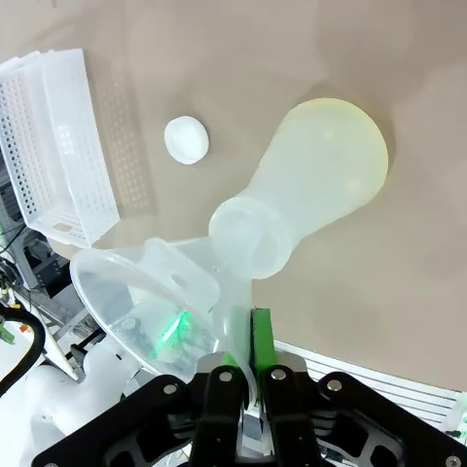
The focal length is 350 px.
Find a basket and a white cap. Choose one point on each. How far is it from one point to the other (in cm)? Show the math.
Basket: at (47, 185), depth ≈ 58.5 cm
White cap: at (185, 133), depth ≈ 37.4 cm
Gap in the image plane ≈ 29.7 cm
Depth gap = 58.5 - 37.4 = 21.1 cm
Distance = √(gap in the image plane² + depth gap²) = √(29.7² + 21.1²) = 36.4 cm
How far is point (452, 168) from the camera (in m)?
0.25
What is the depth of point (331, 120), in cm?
25.0
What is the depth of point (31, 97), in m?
0.50
